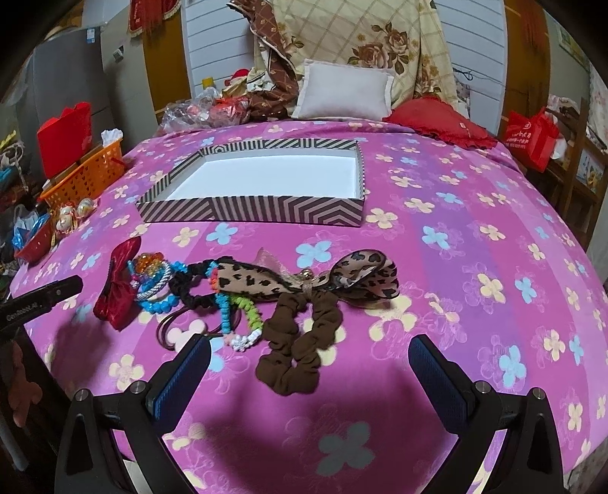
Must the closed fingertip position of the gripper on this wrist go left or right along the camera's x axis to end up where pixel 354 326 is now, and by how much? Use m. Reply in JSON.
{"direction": "right", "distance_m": 0.036}

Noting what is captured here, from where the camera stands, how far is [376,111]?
0.748 meters

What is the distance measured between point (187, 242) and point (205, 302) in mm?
118

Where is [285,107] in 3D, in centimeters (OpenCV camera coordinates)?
(-8.7, -69.4, 82.3)

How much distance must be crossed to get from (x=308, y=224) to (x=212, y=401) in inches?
8.12

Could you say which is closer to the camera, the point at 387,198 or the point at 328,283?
the point at 328,283

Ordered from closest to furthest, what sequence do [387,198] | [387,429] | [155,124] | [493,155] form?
[387,429] < [387,198] < [493,155] < [155,124]

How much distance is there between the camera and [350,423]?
0.126 meters

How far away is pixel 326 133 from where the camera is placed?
51.6cm

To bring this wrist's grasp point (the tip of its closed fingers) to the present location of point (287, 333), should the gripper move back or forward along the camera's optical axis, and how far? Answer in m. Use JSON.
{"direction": "forward", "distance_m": 0.024}

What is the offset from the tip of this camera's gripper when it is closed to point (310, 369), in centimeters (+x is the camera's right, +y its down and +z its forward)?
(0.2, 2.7, 1.3)

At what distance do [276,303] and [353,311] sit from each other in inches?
2.52

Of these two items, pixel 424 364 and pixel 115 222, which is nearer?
pixel 424 364

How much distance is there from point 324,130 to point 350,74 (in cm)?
59.0

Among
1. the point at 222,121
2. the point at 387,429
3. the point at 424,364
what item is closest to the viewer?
the point at 424,364

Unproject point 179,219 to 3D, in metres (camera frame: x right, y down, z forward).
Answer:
(-0.177, -0.071, 0.288)

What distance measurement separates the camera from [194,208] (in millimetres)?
268

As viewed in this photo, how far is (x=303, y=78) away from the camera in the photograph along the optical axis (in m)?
0.819

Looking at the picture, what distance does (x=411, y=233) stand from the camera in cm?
25.0

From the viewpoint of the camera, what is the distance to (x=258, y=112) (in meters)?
0.819

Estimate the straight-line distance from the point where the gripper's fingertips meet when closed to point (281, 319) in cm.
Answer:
3.8

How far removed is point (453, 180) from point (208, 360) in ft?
1.530

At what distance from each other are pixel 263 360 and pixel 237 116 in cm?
101.7

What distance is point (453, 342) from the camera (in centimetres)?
15.7

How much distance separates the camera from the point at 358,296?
0.186 metres

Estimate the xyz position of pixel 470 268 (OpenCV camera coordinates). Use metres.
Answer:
(0.178, -0.001, 0.208)

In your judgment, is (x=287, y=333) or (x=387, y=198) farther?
(x=387, y=198)
